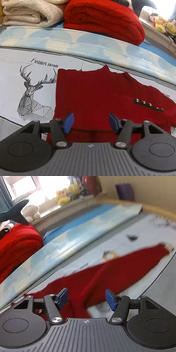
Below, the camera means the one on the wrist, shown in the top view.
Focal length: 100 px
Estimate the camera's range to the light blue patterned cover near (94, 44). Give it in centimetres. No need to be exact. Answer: 51 centimetres
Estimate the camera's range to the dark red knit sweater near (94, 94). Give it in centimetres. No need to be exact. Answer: 33 centimetres
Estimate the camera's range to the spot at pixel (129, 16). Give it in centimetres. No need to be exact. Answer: 45 centimetres
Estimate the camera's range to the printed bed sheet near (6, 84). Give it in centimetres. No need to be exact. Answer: 28 centimetres
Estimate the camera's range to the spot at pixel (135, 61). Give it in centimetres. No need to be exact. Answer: 52 centimetres
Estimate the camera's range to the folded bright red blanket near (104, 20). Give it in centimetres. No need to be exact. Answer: 50 centimetres
